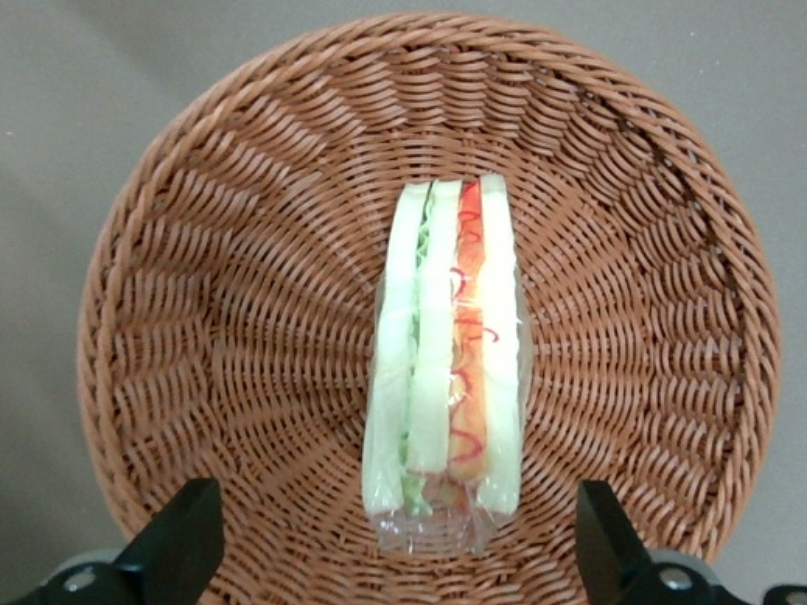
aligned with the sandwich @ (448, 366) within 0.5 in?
no

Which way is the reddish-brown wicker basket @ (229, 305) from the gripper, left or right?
left

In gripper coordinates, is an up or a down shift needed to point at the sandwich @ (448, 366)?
up

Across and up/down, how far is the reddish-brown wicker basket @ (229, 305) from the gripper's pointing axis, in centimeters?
left 9.2 cm, up 2.7 cm

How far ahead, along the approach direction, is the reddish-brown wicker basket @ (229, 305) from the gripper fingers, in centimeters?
13.0 cm

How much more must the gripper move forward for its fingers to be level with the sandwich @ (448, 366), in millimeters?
42 mm

